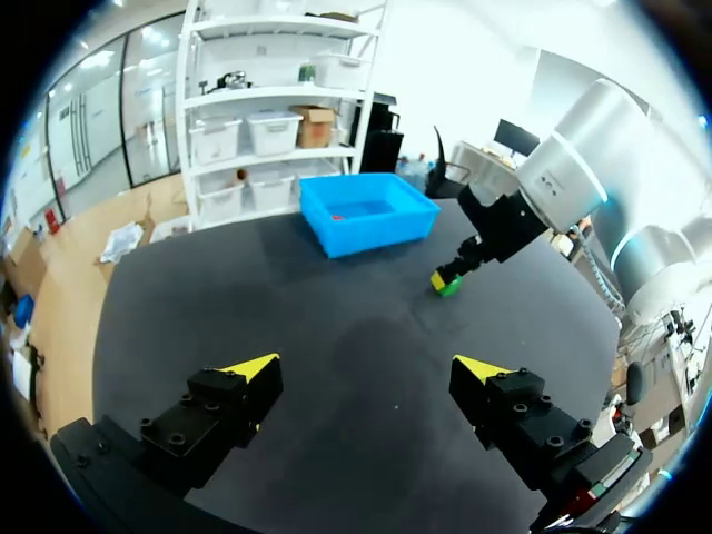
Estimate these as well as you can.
**Which is closer to where the photo was taken from, point x=169, y=235 or point x=436, y=148?**
point x=169, y=235

**Which is closer to where the photo was taken from, point x=327, y=323 or point x=363, y=284?**
point x=327, y=323

**Which is closer to where the photo was taken from, point x=377, y=109 or point x=324, y=385?**
point x=324, y=385

